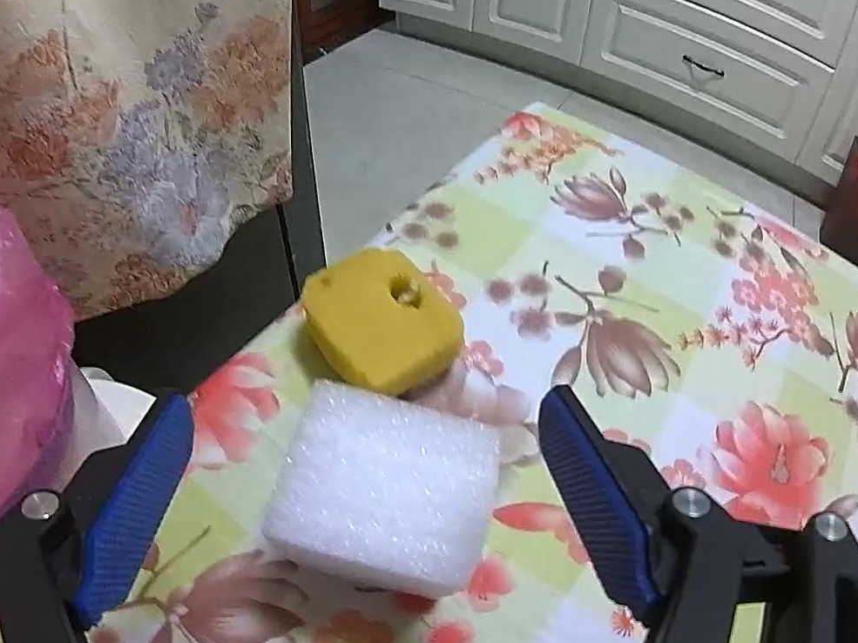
Suppose a lens blur is added that grows stronger with distance from the camera. Which of the white foam block near (x=385, y=489) or the sponge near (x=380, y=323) would be more blurred? Answer: The sponge
If the white foam block near (x=385, y=489) and the sponge swapped places, would the white foam block near (x=385, y=489) look bigger to the camera afterward? Answer: No
